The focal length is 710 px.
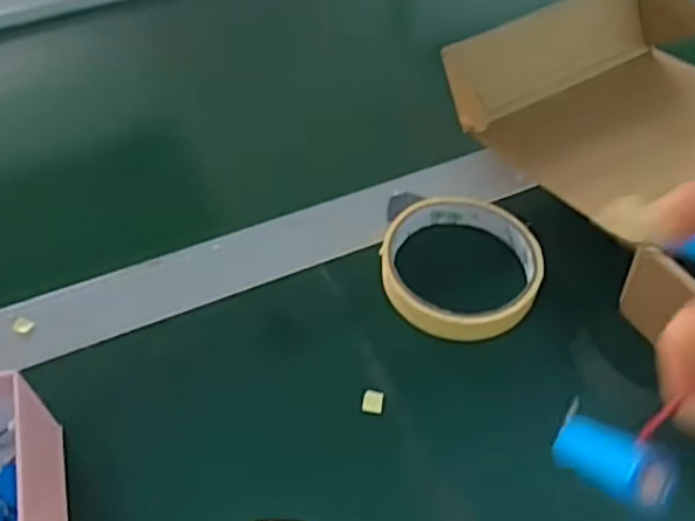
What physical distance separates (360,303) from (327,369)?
0.04 metres

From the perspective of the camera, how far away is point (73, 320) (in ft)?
1.28

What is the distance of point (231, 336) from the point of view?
380mm

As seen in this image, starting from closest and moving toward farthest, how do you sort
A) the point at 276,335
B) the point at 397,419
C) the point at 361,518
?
the point at 361,518 → the point at 397,419 → the point at 276,335

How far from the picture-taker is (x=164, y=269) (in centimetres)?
40.7

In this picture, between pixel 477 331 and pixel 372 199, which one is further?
pixel 372 199

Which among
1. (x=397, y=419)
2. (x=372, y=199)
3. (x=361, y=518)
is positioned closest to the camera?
(x=361, y=518)

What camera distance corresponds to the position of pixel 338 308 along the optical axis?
38.8cm

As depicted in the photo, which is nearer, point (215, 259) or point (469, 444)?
point (469, 444)

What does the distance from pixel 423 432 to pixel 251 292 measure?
4.97 inches

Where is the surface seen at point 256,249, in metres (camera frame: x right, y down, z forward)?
(-0.053, -0.006, 0.416)

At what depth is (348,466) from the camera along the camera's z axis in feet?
1.07

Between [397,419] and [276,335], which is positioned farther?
[276,335]

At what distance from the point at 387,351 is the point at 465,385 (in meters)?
0.04

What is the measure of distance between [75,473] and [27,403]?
0.175 feet

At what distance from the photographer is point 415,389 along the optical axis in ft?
1.16

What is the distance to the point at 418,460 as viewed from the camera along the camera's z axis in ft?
1.08

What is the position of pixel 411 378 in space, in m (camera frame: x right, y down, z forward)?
(0.032, 0.059, 0.356)

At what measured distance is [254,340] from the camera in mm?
379

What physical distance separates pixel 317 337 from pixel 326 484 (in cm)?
8.3

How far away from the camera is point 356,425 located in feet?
1.13

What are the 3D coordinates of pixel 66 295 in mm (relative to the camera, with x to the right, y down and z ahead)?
(-157, 20, 400)

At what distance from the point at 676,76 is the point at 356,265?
24.6 centimetres
